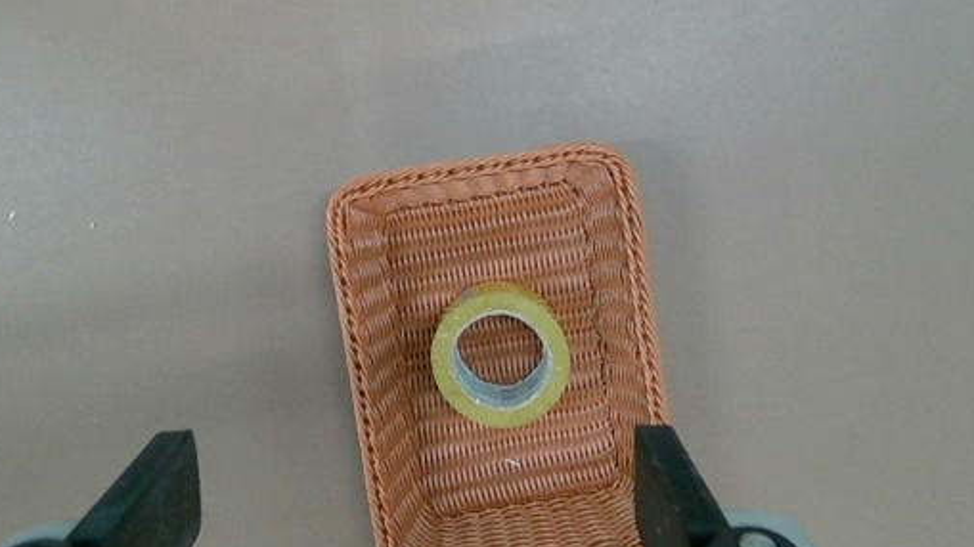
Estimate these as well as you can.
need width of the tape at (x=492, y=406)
I'd put it at 10.8 cm.
